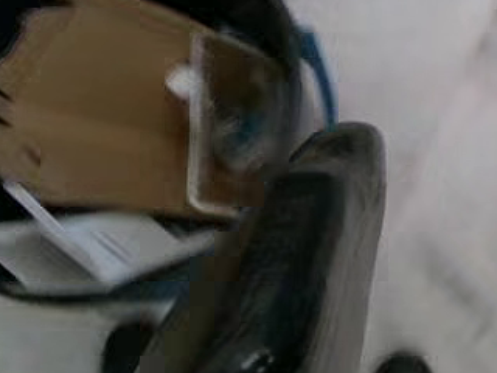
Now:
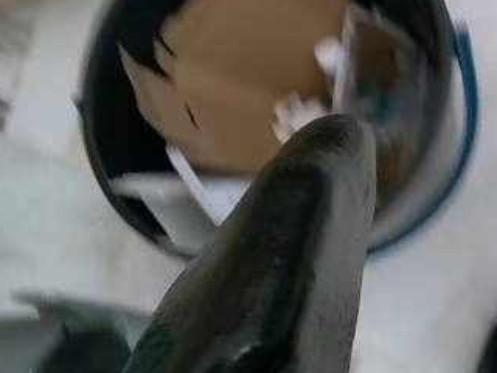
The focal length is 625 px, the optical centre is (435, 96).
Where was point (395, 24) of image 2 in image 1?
[247, 42]
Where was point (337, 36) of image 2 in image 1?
[186, 59]
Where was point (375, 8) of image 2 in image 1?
[224, 28]
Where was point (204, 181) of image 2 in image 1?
[59, 218]
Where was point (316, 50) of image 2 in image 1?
[165, 76]
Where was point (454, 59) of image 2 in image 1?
[303, 63]
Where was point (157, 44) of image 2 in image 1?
out of view
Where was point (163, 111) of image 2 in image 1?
out of view
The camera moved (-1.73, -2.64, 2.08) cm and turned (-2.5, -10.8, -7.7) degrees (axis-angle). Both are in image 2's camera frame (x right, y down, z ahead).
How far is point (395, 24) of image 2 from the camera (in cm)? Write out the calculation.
Same point in image 1: (247, 42)
Lens distortion: small
Corrected for the turn = (247, 42) rotated by (2.5, 10.8, 7.7) degrees = (379, 1)
Parallax in y = 1 − 24 = -23 px
Pixels from centre = 1 − 96 = -95 px
Depth = (focal length × move down − pixels from centre × move ahead) / parallax = (625 × (-2.64) − (-95) × 2.08) / (-23) = (-1650 − (-197.6)) / (-23) = -1452.4 / (-23) = 63.1 cm
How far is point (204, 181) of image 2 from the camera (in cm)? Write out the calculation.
Same point in image 1: (59, 218)
Lens distortion: small
Corrected for the turn = (59, 218) rotated by (2.5, 10.8, 7.7) degrees = (196, 141)
Parallax in y = 141 − 181 = -40 px
Pixels from centre = 141 − 96 = 45 px
Depth = (focal length × move down − pixels from centre × move ahead) / parallax = (625 × (-2.64) − 45 × 2.08) / (-40) = (-1650 − 93.6) / (-40) = -1743.6 / (-40) = 43.6 cm
